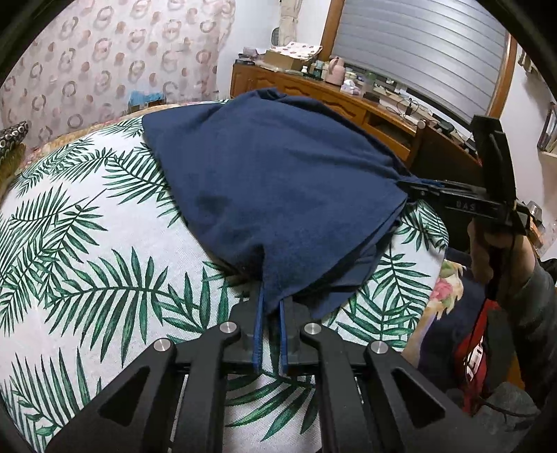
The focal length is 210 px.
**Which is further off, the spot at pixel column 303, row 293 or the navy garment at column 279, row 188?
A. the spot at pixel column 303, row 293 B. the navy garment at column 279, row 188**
B

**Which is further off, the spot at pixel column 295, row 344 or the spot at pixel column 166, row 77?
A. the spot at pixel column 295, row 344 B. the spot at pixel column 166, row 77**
B

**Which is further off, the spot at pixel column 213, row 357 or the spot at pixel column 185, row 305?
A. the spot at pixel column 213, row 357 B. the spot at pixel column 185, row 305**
B

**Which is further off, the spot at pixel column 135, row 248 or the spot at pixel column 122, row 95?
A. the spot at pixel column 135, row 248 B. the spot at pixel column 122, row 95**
B

